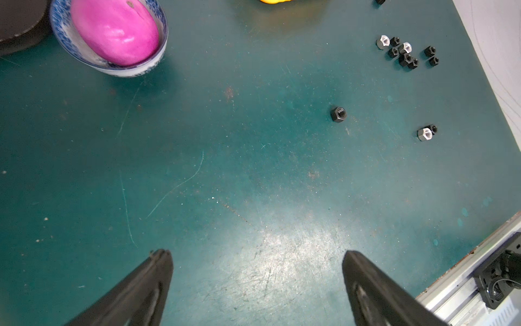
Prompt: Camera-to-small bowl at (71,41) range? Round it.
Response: Roughly 21 centimetres

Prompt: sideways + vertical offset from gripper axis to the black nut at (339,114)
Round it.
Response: Right by 15 centimetres, up by 0 centimetres

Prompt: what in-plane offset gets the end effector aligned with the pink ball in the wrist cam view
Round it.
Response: Left by 15 centimetres, up by 12 centimetres

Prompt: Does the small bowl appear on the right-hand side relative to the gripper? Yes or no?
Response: No

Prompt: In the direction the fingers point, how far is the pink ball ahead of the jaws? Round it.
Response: Roughly 17 centimetres

